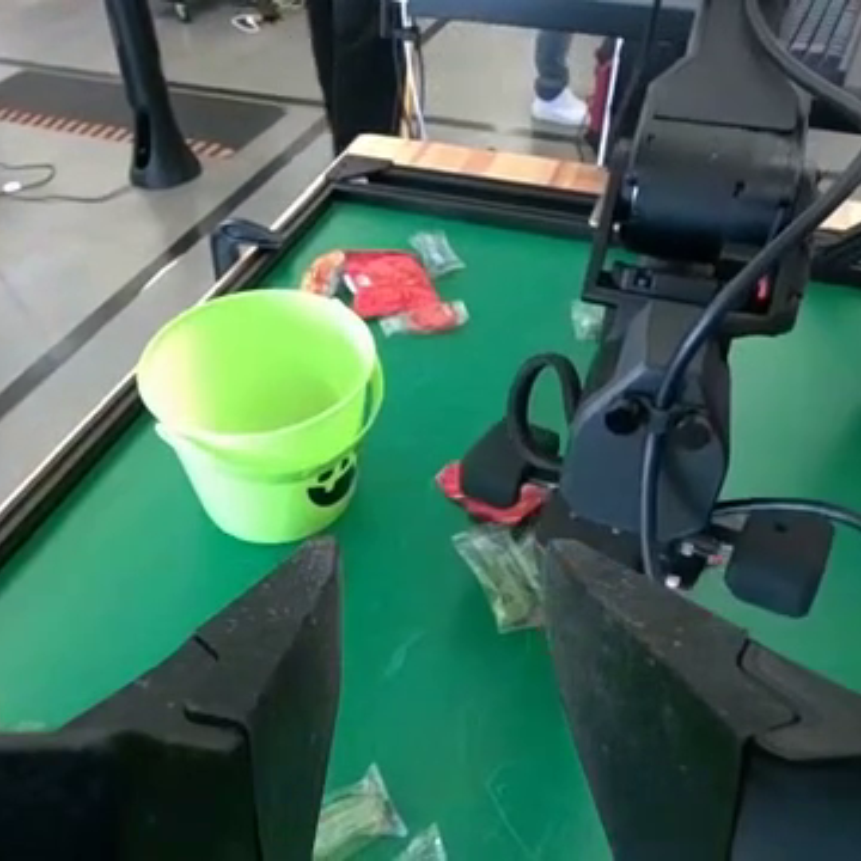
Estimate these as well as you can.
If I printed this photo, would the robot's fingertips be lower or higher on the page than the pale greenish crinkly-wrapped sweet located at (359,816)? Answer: higher
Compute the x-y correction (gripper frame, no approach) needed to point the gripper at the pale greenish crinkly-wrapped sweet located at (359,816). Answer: left 1.9cm and down 25.5cm
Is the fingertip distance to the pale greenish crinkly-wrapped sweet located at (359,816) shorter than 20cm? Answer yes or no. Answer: no
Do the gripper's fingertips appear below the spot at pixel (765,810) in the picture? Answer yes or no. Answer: no
